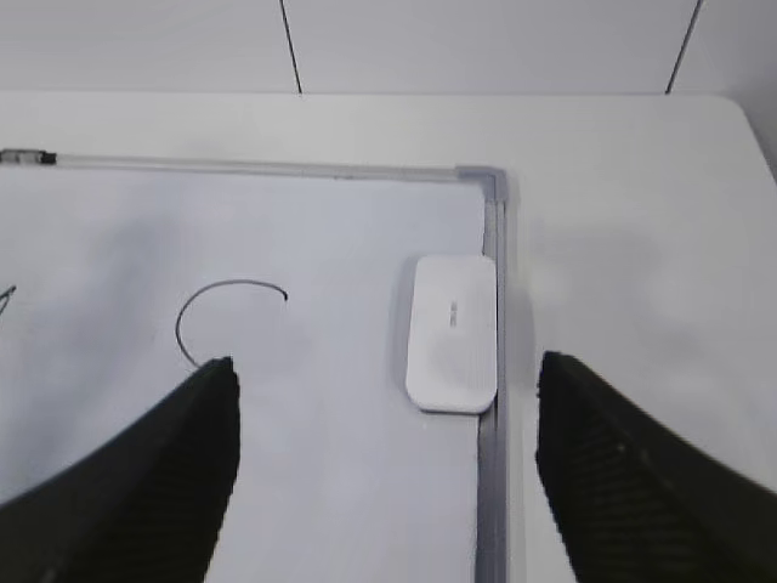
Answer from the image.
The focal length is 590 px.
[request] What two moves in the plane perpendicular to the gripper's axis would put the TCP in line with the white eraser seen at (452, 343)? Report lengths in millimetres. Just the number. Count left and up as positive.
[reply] -53, -154
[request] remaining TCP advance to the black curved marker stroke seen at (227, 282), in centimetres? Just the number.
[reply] 35.7
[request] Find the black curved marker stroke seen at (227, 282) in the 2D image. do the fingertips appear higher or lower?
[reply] Lower
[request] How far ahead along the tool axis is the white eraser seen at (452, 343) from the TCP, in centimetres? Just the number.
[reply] 27.1
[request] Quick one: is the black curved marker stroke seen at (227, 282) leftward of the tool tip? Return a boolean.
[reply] True
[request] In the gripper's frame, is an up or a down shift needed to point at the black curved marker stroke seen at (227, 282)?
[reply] down
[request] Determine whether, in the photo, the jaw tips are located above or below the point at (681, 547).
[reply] Above
